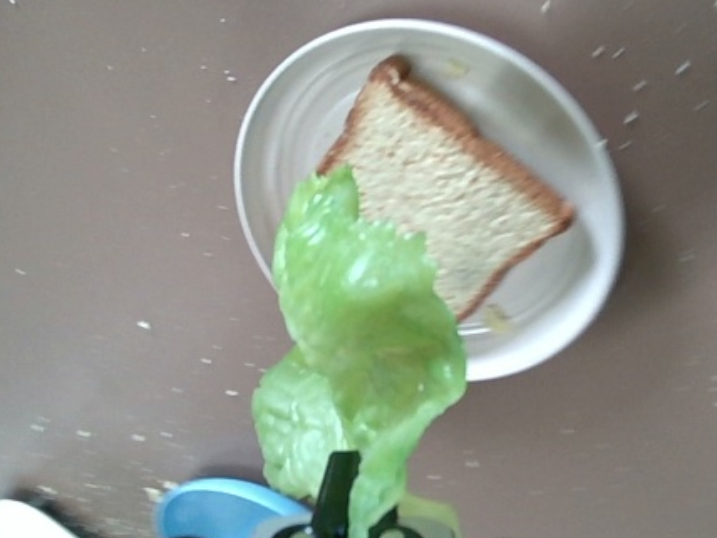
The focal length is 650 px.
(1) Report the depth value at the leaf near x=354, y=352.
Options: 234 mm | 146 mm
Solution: 146 mm
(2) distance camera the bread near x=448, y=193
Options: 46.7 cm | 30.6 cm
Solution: 30.6 cm
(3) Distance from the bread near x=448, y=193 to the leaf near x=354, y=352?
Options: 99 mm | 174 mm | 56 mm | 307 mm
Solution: 174 mm
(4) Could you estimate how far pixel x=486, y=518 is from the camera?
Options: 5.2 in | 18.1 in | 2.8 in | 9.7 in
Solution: 18.1 in
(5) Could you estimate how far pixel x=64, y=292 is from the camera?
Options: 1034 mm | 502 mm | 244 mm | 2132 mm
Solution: 502 mm
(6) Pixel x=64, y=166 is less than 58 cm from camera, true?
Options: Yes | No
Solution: Yes
